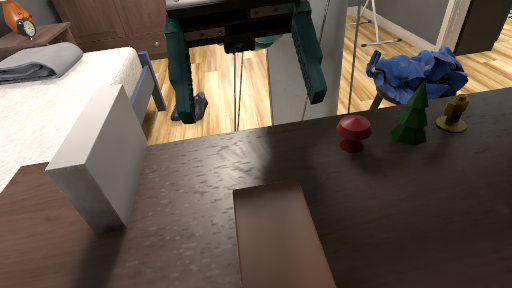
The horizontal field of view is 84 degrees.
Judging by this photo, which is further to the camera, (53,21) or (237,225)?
(53,21)

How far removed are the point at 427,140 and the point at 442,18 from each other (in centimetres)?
236.9

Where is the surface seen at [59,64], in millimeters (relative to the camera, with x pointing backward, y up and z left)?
(-1416, 398, 984)

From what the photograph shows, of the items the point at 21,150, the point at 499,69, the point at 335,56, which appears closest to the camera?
the point at 335,56

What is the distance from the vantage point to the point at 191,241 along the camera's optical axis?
11.53 inches

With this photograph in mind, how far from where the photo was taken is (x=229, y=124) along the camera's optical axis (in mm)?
1871

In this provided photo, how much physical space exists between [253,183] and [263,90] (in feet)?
6.221

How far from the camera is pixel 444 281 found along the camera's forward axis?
0.782 ft

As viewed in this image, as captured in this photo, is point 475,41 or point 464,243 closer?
point 464,243

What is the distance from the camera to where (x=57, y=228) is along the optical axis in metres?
0.324

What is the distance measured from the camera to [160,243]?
0.967 feet

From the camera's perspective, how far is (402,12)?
2.645m

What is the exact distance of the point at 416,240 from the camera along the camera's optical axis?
0.269 metres

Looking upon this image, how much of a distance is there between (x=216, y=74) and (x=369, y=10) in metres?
1.999

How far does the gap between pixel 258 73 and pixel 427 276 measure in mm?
2304

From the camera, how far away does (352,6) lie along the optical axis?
3.390 metres

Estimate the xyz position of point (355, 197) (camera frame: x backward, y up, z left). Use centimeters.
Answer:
(-31.5, -6.0, -11.1)

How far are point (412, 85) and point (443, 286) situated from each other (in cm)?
99.3

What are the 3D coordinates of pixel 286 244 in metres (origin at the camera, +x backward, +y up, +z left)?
(-0.170, -0.060, -0.018)

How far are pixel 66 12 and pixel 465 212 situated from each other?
317.8cm

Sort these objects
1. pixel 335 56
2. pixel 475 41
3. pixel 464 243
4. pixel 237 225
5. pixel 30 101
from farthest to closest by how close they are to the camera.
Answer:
1. pixel 475 41
2. pixel 30 101
3. pixel 335 56
4. pixel 464 243
5. pixel 237 225

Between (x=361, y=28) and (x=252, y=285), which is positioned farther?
(x=361, y=28)

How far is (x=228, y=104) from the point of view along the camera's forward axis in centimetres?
207.4
